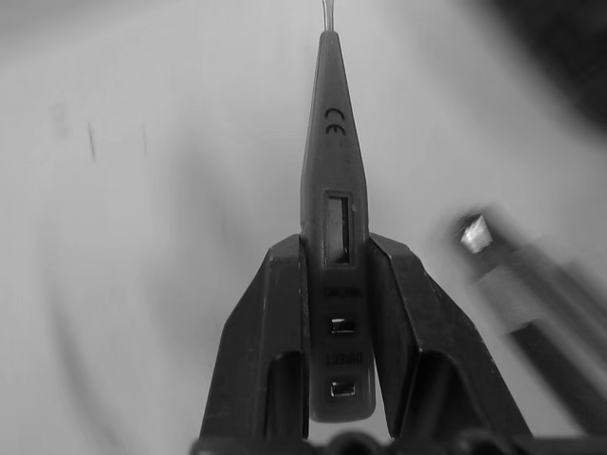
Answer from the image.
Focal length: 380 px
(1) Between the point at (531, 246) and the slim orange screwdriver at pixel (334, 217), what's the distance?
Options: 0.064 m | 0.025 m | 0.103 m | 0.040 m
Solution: 0.064 m
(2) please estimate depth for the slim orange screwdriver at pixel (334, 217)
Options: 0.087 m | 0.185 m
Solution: 0.087 m
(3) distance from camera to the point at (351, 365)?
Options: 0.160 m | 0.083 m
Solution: 0.083 m
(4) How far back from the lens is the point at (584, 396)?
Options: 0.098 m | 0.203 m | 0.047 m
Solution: 0.098 m
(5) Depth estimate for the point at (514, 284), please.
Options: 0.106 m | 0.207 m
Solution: 0.106 m
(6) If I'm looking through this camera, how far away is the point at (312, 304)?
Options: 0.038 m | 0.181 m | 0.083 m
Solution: 0.083 m
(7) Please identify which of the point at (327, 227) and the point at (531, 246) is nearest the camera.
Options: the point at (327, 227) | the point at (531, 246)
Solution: the point at (327, 227)
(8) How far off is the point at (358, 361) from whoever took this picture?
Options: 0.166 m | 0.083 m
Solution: 0.083 m
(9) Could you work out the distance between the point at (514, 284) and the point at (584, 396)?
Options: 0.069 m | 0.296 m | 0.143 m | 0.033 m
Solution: 0.033 m
